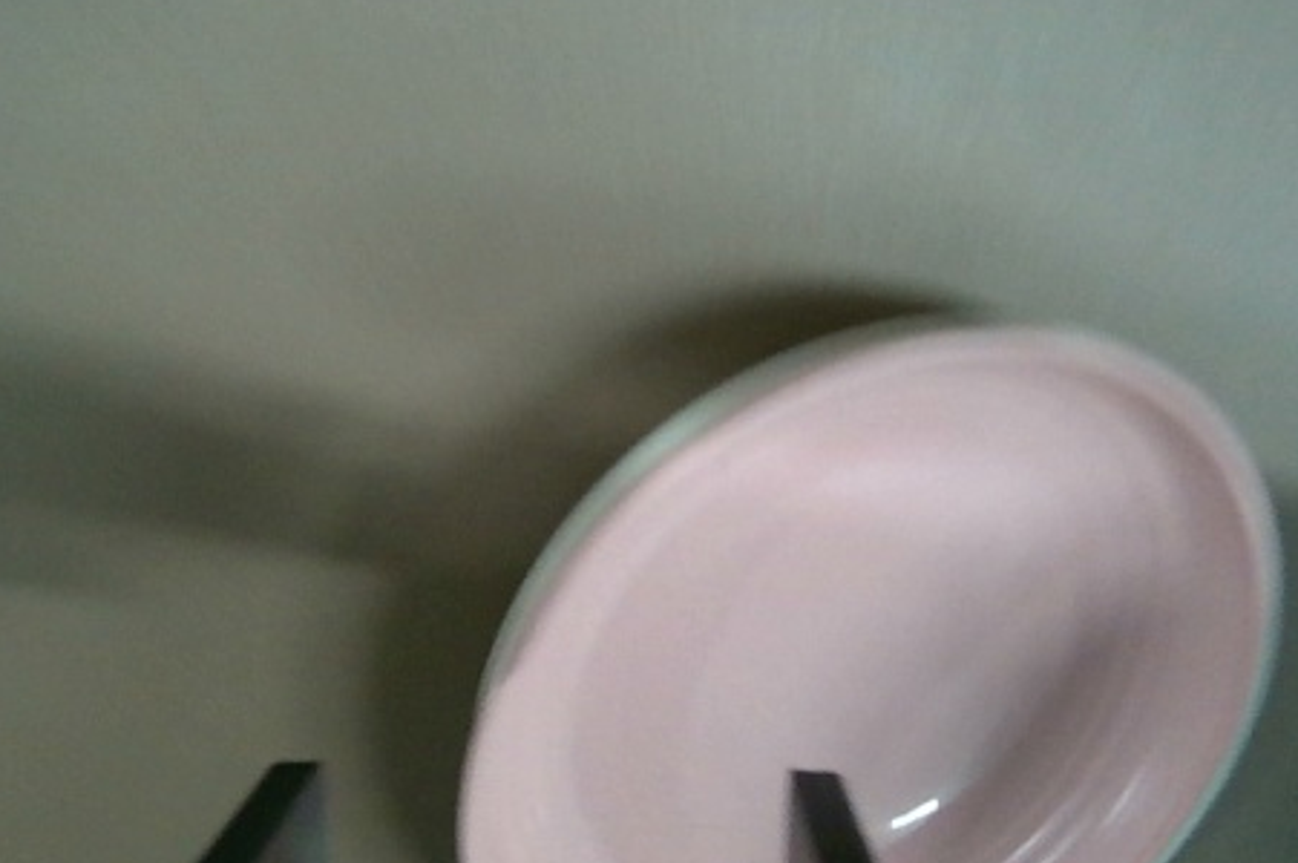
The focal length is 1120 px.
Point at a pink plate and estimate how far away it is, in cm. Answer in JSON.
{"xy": [951, 568], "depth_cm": 25.9}
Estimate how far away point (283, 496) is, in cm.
22.5
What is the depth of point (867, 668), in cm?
26.7
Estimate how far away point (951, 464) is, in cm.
24.6
